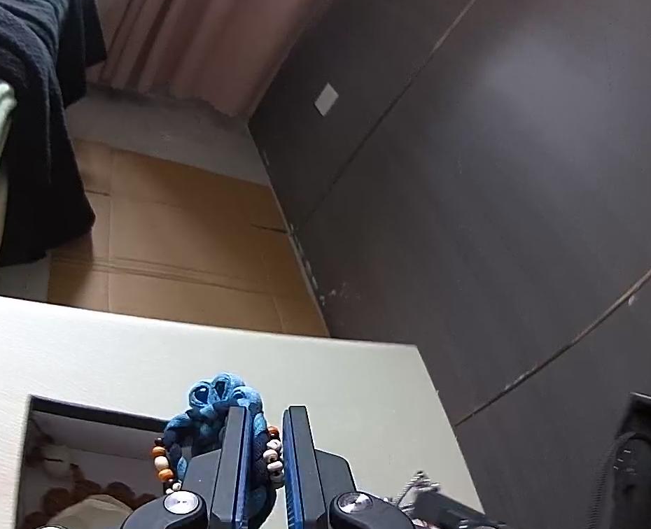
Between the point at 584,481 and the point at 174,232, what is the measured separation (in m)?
1.038

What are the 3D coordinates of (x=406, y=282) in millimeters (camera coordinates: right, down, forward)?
(179, 37, 943)

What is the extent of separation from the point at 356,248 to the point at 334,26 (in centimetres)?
81.5

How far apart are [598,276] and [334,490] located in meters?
0.697

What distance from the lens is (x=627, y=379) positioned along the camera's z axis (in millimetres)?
536

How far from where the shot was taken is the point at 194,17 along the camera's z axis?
48.63 inches

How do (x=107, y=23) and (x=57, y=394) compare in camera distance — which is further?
(x=107, y=23)

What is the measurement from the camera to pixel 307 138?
1344 millimetres

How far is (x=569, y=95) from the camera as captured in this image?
0.687 m

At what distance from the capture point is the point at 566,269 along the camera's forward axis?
26.02 inches

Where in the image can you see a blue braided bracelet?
(219, 402)

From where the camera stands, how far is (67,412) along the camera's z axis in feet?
0.545

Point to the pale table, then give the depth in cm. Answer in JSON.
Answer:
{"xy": [190, 353], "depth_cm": 29.7}

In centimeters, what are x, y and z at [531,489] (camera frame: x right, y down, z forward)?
(37.1, 37.0, 61.0)

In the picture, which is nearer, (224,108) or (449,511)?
(449,511)

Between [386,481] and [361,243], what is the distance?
79.1 centimetres

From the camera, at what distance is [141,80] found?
1.309m

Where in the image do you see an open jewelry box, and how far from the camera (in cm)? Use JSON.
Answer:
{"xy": [78, 450], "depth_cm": 18.4}

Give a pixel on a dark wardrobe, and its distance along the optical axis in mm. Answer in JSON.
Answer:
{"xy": [574, 136], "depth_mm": 676}

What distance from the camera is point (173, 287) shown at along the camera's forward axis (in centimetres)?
91.0

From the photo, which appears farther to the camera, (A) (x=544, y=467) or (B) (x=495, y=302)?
(B) (x=495, y=302)
